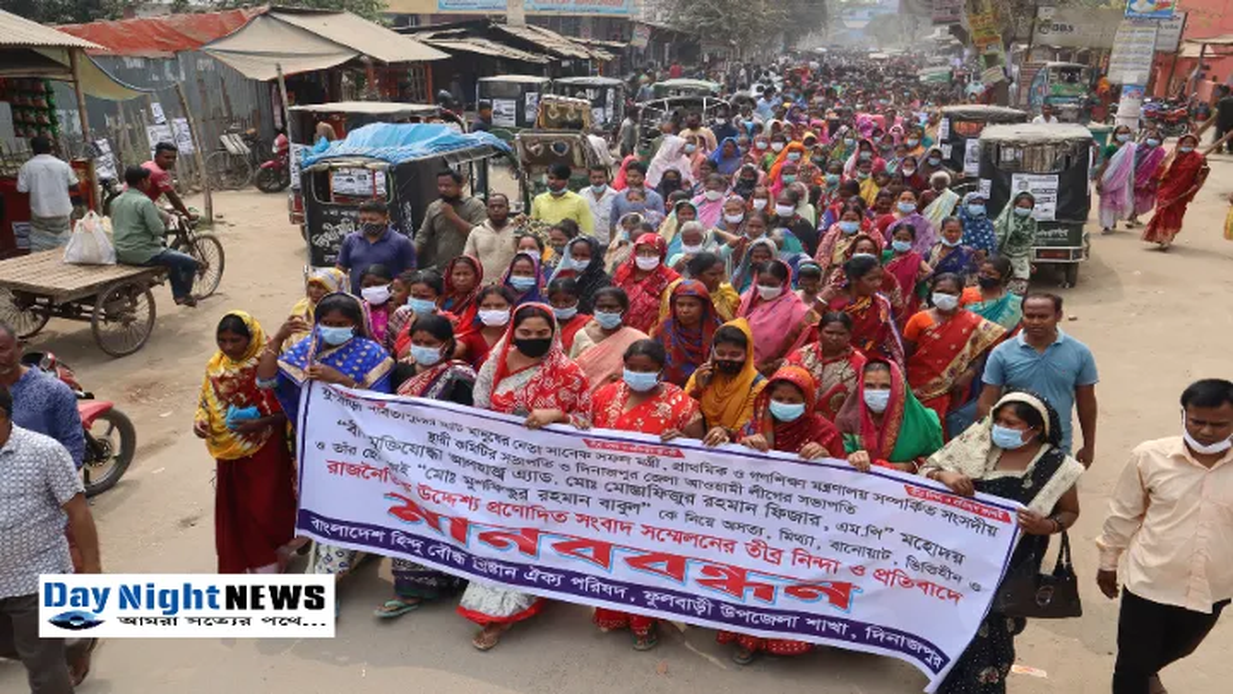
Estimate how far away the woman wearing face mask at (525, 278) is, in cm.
539.3
